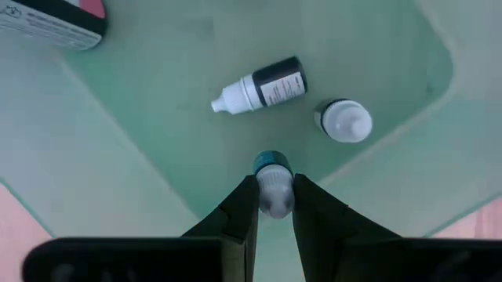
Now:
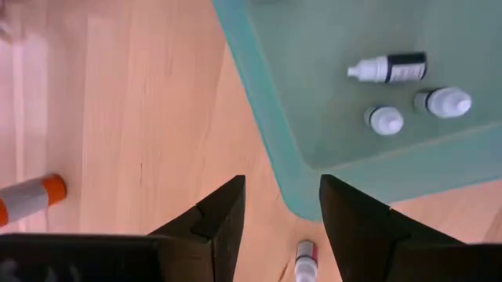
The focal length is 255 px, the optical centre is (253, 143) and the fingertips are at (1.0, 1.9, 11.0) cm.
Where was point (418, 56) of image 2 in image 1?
[289, 63]
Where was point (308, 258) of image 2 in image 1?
out of view
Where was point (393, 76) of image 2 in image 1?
[267, 98]
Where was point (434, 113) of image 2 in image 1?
[334, 139]
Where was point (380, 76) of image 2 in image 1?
[252, 102]
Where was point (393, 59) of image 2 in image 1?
[259, 75]
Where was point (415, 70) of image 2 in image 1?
[291, 83]
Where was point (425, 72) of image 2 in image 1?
[305, 82]
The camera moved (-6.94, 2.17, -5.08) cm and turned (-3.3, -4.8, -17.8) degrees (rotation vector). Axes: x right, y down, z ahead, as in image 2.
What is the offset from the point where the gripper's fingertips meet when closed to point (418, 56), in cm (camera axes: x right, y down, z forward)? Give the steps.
Match in image 1: (289, 63)
Lens distortion: small
Without the rotation = (289, 63) rotated by (3.3, 4.8, 17.8) degrees = (338, 64)
Parallax in x = 338 - 418 = -80 px
Pixels from centre = 338 - 253 = 85 px
Depth = (focal length * move right - pixels from centre * move ahead) / parallax = (255 * (-6.94) - 85 * (-5.08)) / (-80) = (-1769.7 - (-431.8)) / (-80) = -1337.9 / (-80) = 16.7 cm
Right of the camera = (x - centre x) * depth / focal length = (418 - 253) * 16.7 / 255 = 10.8 cm
Down from the camera = (y - centre y) * depth / focal length = (56 - 143) * 16.7 / 255 = -5.7 cm
Offset = (right, down, depth) - fingertips = (10.8, -5.7, 16.7) - (1.0, 1.9, 11.0) = (9.8, -7.6, 5.7) cm
Between the fingers? no
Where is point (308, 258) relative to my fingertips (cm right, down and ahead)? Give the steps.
Match in image 1: out of view, so can't triangulate
Depth ≈ 20.9 cm
Right of the camera = (x - centre x) * depth / focal length = (308 - 253) * 20.9 / 255 = 4.5 cm
Down from the camera = (y - centre y) * depth / focal length = (258 - 143) * 20.9 / 255 = 9.4 cm
Offset = (right, down, depth) - fingertips = (4.5, 9.4, 20.9) - (1.0, 1.9, 11.0) = (3.5, 7.5, 9.9) cm
Between the fingers? no
